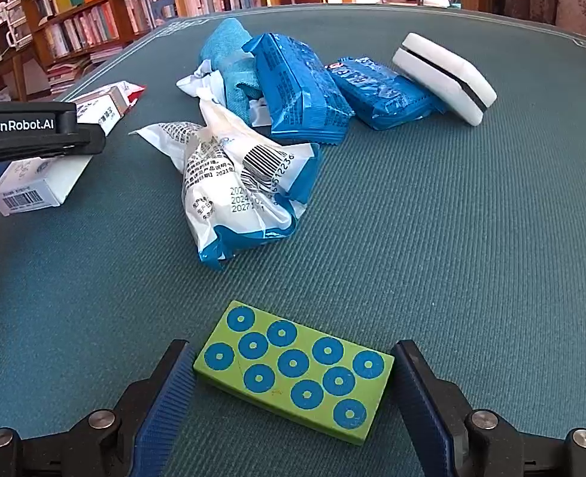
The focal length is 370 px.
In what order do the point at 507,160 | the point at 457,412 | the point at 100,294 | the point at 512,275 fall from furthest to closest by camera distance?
the point at 507,160 > the point at 100,294 > the point at 512,275 > the point at 457,412

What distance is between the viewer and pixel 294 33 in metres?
0.376

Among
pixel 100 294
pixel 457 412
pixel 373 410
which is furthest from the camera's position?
pixel 100 294

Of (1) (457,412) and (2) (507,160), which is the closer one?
(1) (457,412)

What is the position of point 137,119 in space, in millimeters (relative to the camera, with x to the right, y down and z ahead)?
(-132, -102, 283)

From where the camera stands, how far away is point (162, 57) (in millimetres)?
401

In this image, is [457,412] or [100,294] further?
[100,294]

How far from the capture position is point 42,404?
0.122 metres

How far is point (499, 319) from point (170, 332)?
13.0 cm

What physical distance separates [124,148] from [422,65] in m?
0.217

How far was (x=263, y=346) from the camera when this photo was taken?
4.57 inches

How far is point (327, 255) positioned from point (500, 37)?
37.3 centimetres

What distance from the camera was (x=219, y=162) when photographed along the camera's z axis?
14.5cm

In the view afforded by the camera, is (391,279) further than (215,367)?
Yes

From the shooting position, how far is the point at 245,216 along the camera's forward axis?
0.471 ft

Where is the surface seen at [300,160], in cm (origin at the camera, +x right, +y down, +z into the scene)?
(0.3, -2.8, 13.3)

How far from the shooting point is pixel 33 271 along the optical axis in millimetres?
179

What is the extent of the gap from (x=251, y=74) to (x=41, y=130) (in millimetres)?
138

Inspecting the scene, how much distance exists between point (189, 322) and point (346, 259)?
7.0cm

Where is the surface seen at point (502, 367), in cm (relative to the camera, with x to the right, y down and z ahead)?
(7.5, 4.5, 11.0)

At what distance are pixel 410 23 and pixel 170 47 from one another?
31.0 centimetres

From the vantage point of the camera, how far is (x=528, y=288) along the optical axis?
129 millimetres

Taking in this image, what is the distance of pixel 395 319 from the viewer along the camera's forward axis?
0.432 ft
